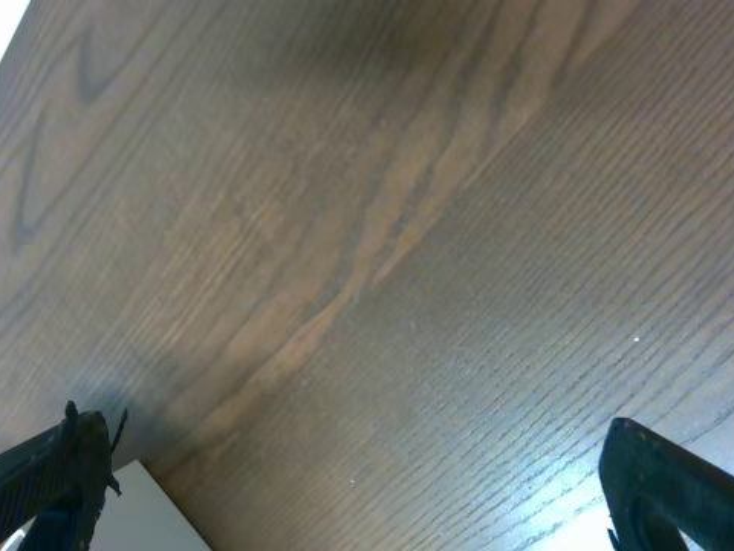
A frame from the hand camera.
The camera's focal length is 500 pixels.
* **the spot at pixel [66, 159] minus the spot at pixel [477, 456] depth:** 0.092 m.
* **the spot at pixel [266, 52] minus the spot at pixel [730, 453] depth:** 0.068 m.
* **the spot at pixel [274, 450] minus the spot at pixel [673, 322] depth:** 0.086 m.
* **lens-to-spot at pixel [282, 490] distance:** 0.327 m.
* **direct distance the spot at pixel [274, 450]–the spot at pixel [477, 456]:** 0.133 m.
